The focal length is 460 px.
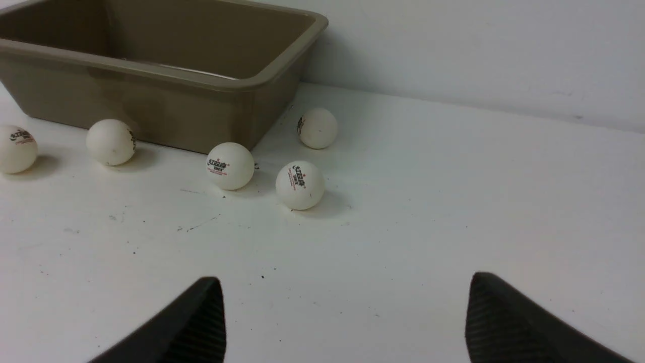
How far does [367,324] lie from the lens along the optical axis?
0.29 meters

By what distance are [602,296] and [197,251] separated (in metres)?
0.30

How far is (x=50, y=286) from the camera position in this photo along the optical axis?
0.988 ft

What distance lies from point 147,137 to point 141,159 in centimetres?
2.7

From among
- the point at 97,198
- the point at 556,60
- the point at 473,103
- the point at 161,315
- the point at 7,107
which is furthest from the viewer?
the point at 473,103

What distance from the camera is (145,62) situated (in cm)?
59.1

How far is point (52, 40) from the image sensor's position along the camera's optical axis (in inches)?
19.91

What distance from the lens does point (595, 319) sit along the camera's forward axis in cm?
31.4

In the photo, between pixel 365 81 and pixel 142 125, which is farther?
pixel 365 81

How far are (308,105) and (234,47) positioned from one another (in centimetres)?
12.1

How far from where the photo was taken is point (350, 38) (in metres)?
0.56

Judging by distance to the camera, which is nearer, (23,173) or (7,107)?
(23,173)

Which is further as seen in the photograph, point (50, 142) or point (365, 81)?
point (365, 81)

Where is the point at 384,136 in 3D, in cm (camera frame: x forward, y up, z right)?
(49.2, 5.7, 5.6)

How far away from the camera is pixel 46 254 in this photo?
323mm

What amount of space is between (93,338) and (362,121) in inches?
13.48

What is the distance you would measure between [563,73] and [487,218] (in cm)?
25.7

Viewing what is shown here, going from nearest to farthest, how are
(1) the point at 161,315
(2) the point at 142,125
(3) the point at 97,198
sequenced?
(1) the point at 161,315 < (3) the point at 97,198 < (2) the point at 142,125

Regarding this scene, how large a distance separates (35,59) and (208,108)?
0.16m

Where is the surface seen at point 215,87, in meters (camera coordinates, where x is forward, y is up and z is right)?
(0.354, 0.079, -0.090)

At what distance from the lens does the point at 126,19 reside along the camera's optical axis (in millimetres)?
568

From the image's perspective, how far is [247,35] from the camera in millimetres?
552

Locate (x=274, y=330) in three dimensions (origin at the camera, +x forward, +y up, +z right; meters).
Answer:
(0.287, -0.089, -0.036)
